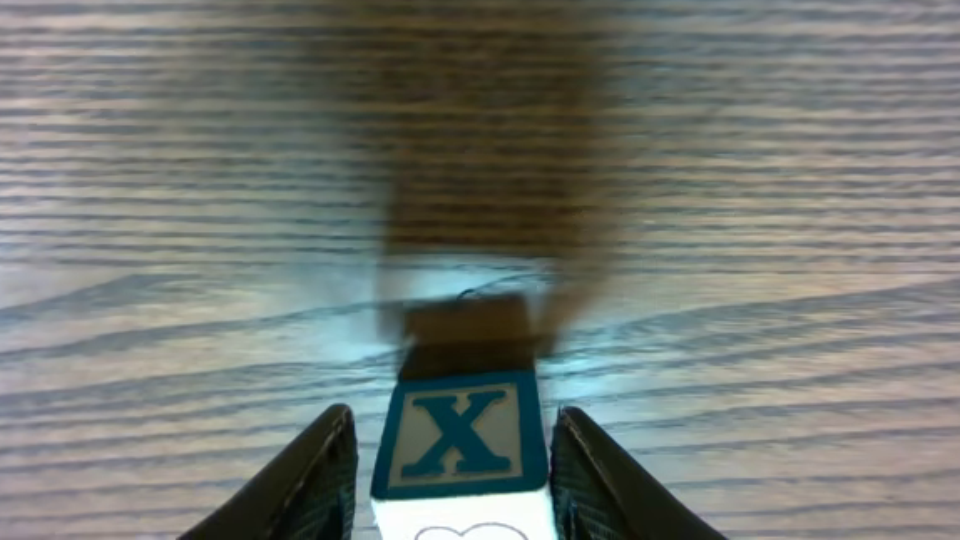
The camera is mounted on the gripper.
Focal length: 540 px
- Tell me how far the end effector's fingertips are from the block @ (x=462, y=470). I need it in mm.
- 6 mm.
